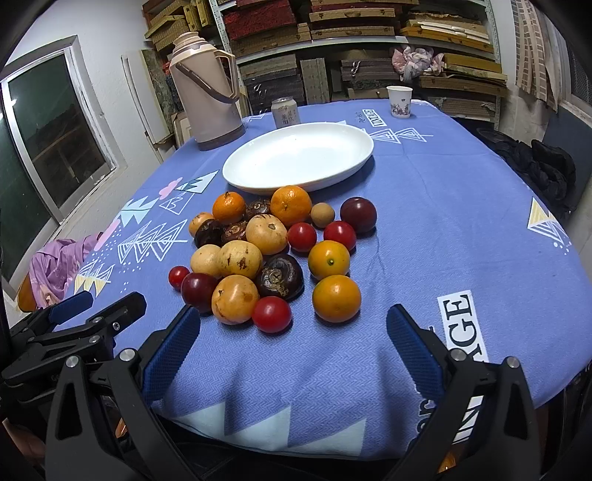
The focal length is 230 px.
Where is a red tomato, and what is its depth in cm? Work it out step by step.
Position in the image: (272, 313)
Endpoints: (257, 301), (285, 328)
Size in the image = √((285 - 257)² + (328 - 301)²) = 39 px
Actual size ≈ 3.1 cm
Depth = focal length × actual size / size in the image = 230 × 3.1 / 39 = 18.3 cm
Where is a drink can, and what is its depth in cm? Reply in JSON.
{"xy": [284, 111], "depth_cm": 48.3}
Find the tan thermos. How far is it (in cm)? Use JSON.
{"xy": [207, 93], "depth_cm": 48.2}
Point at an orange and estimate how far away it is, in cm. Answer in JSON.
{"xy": [336, 298], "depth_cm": 15.8}
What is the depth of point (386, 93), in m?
1.151
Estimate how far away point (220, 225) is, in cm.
26.6
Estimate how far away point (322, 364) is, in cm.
15.2
